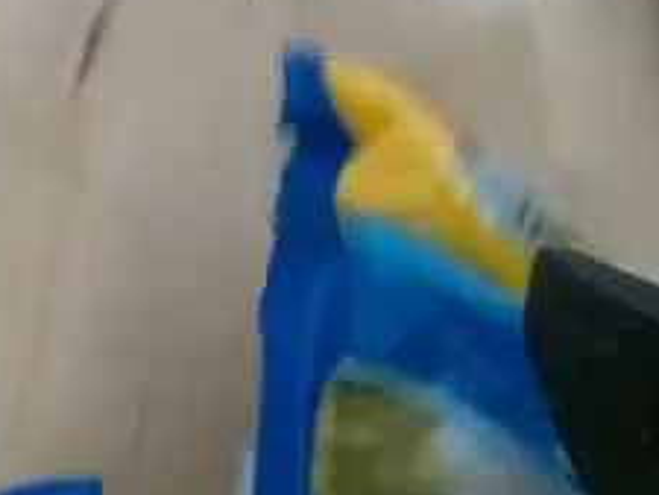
The spot at <534, 314> closer than 9 inches to the lens?
[1] Yes [2] No
1
Give the depth of the spot at <115, 171> relative to the camera.
[1] 7.3 inches [2] 3.8 inches
1
Need depth of the spot at <244, 45> from the camera.
[1] 4.3 inches [2] 2.1 inches [3] 9.0 inches
3
Tell me the distance from the camera to the spot at <452, 194>.
[1] 9.4 inches [2] 5.5 inches [3] 3.3 inches
2
The spot at <54, 203> — depth?
[1] 6.8 inches [2] 19.6 inches [3] 11.6 inches
1
